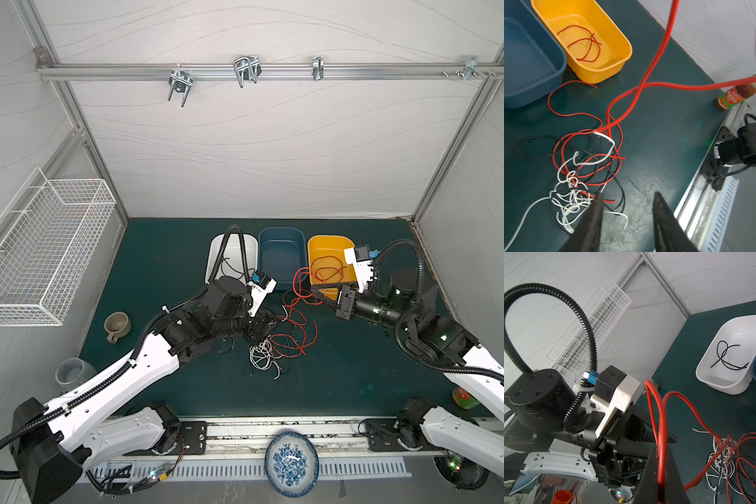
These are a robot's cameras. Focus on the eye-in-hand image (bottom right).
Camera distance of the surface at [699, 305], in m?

0.711

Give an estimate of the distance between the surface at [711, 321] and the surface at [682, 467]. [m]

0.593

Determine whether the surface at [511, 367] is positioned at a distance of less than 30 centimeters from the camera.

no

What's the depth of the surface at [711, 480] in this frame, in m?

0.318

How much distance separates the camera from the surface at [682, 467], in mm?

399

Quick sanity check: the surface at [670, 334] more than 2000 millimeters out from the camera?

no

